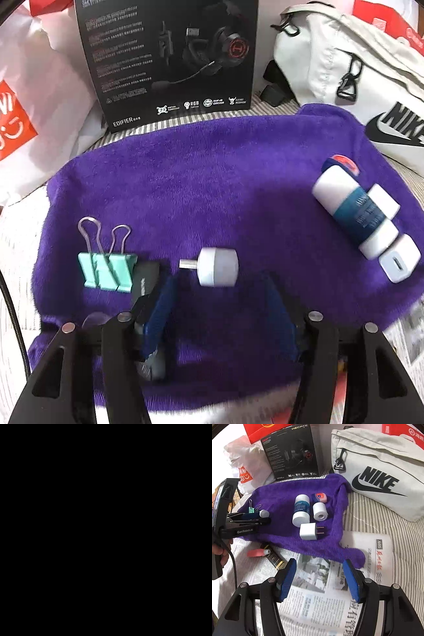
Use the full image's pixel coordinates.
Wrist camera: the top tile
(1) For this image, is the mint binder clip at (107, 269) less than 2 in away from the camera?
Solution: No.
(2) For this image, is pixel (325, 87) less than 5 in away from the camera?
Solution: No.
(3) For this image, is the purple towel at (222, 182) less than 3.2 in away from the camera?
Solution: No.
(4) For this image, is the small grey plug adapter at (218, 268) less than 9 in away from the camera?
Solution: Yes.
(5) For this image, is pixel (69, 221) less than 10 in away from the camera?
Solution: Yes.
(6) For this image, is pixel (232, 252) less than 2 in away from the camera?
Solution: No.
